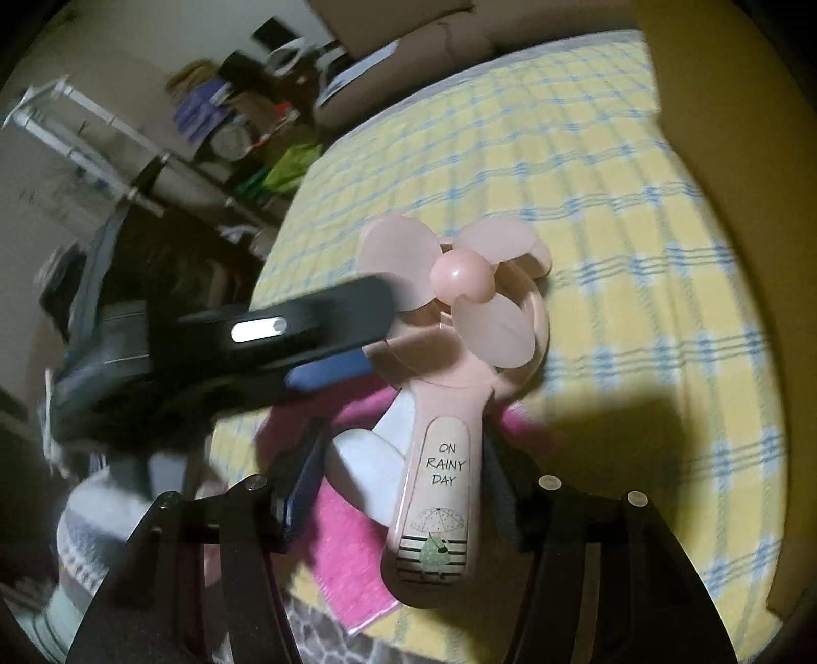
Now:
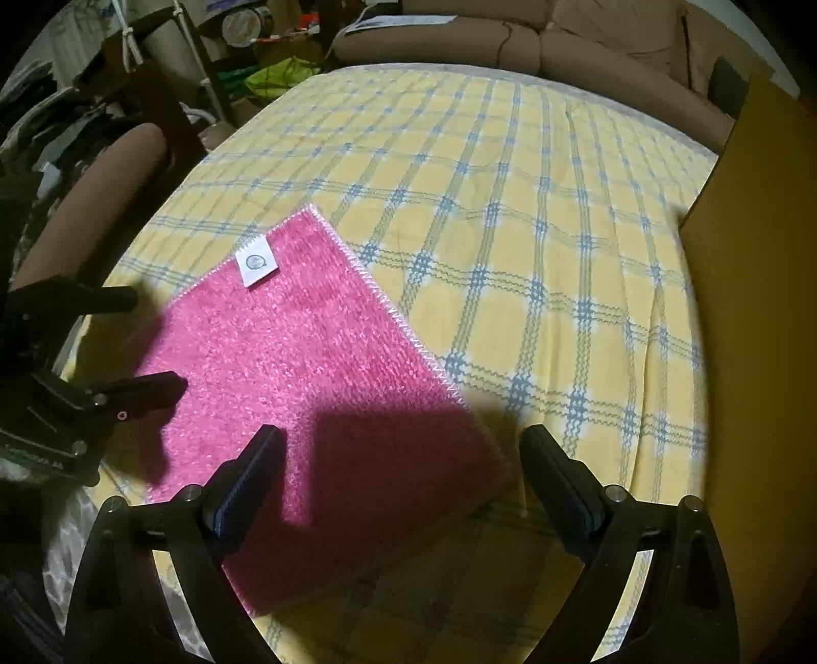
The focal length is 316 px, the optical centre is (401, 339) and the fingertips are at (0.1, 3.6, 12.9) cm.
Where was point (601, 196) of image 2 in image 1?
[577, 150]
